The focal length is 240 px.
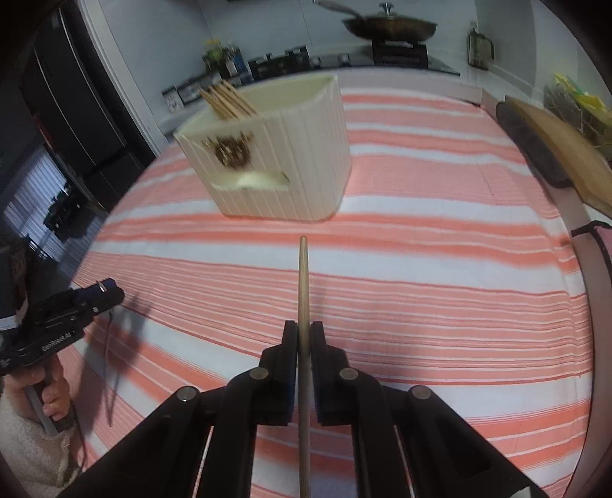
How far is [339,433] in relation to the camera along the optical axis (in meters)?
0.14

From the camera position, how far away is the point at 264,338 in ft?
0.63

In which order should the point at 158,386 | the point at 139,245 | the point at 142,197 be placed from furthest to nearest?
the point at 142,197 > the point at 139,245 > the point at 158,386

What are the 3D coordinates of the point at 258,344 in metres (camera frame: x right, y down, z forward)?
(-0.036, 0.067, 0.189)

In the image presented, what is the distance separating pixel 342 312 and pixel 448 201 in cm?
17.2

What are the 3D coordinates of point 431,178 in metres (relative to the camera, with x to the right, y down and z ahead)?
(0.159, -0.106, 0.243)

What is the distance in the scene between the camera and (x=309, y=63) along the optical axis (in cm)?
58.4

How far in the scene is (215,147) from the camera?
19.0 cm

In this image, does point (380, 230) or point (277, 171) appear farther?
point (380, 230)

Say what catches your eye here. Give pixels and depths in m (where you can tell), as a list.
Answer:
- wooden chopstick [303,283]: 0.146 m
- wooden cutting board [554,141]

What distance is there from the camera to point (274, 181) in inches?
8.38

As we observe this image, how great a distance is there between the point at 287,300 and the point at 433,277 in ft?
0.43

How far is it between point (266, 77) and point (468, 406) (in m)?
0.88

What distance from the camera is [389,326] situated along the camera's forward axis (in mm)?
171

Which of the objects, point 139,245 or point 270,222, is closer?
point 270,222

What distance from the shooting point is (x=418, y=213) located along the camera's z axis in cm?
22.1

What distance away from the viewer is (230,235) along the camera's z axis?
270 mm

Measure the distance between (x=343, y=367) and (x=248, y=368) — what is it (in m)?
0.13
